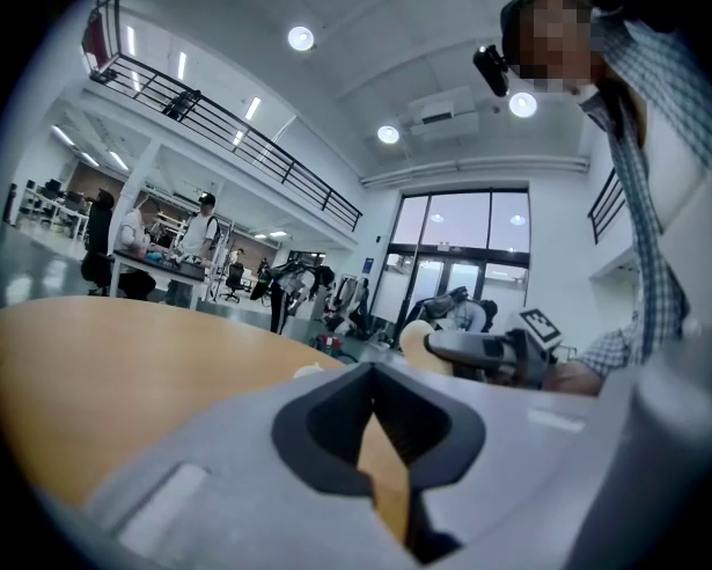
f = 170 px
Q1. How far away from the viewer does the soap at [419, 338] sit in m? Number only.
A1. 0.2

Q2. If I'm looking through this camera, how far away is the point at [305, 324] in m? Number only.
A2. 4.0

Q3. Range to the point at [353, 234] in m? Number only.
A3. 4.9

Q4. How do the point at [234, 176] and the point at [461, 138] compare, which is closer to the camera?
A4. point at [234, 176]

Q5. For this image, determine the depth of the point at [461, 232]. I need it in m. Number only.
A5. 3.7

